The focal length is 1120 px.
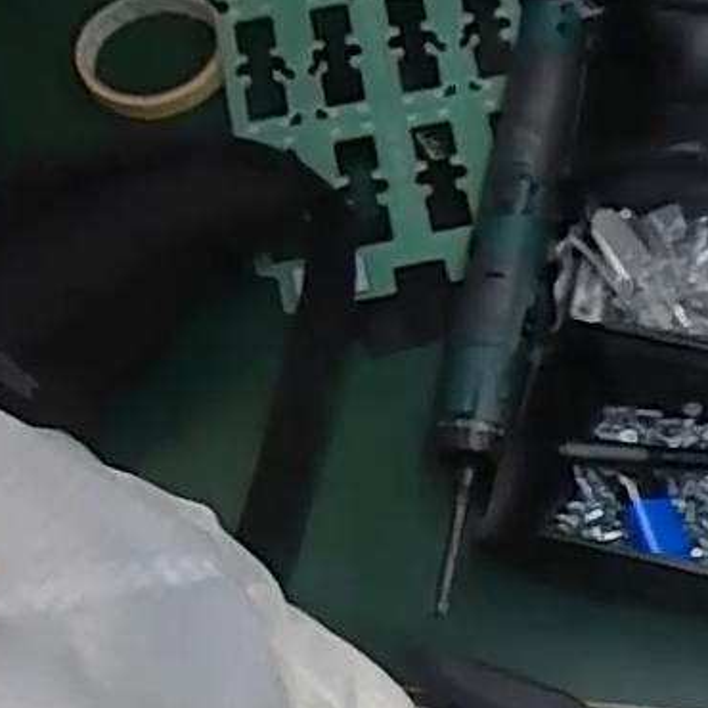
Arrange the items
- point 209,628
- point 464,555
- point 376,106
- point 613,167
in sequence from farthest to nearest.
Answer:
point 376,106 → point 613,167 → point 464,555 → point 209,628

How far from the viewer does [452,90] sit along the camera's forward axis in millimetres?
628

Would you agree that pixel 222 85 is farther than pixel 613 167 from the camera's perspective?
Yes

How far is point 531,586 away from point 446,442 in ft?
0.252

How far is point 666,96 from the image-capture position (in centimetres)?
62.6

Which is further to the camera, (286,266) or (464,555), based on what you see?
(286,266)

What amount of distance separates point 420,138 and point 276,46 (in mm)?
95

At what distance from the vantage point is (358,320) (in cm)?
59.5

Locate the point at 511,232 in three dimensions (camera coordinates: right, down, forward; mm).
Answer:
(78, -59, 546)

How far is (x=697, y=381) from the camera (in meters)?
0.510

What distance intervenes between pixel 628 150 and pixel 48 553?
0.366 meters

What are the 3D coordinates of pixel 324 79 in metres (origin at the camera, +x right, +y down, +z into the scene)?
(-0.014, -0.152, 0.644)

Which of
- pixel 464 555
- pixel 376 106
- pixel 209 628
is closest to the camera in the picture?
pixel 209 628

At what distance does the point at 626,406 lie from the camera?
519mm

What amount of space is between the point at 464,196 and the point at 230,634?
0.341 meters

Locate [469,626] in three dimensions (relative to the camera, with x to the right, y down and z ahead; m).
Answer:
(0.052, 0.122, 0.493)

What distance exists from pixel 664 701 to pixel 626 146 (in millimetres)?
271

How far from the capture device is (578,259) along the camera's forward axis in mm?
546

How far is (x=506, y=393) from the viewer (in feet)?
1.685

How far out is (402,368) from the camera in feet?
1.920

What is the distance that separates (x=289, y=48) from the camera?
65.1 centimetres
